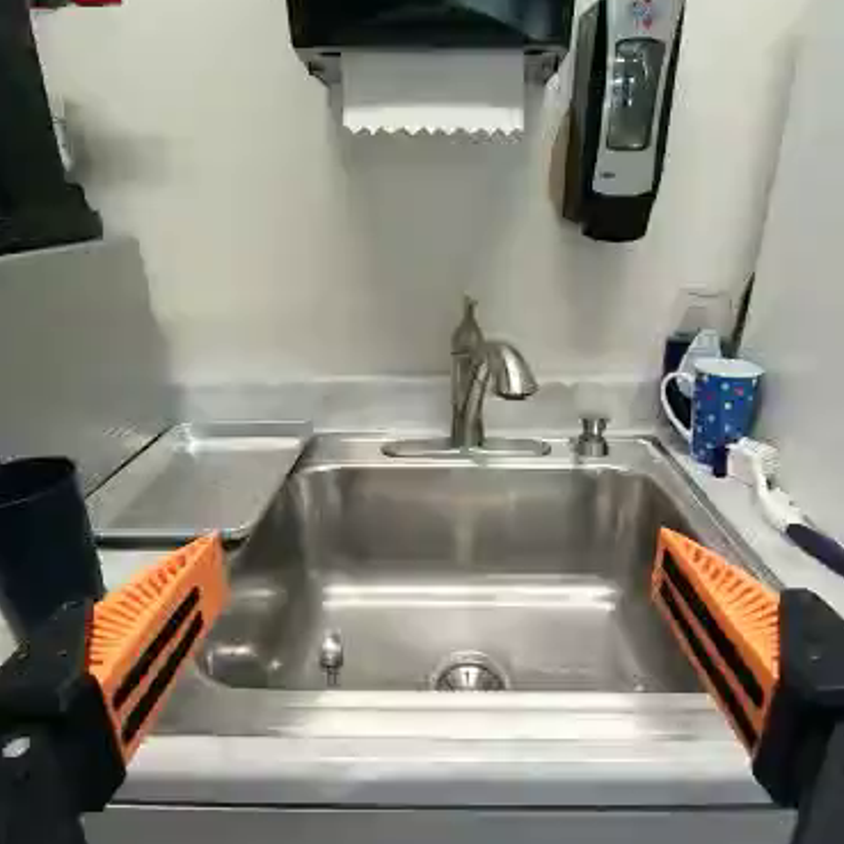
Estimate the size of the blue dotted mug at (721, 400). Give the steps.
Actual span ≈ 14.0 cm
Edge pixels: (677, 429), (762, 374)
Span in pixels = √((762 − 677)² + (429 − 374)²) = 101 px
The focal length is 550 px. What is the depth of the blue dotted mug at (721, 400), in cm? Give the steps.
Depth = focal length × actual span ÷ span in pixels = 550 × 14.0 ÷ 101 = 76.2 cm
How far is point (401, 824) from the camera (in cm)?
40.7
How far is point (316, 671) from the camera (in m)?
0.726
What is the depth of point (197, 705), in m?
0.442
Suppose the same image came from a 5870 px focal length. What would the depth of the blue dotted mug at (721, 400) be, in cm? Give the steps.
Depth = focal length × actual span ÷ span in pixels = 5870 × 14.0 ÷ 101 = 813.7 cm
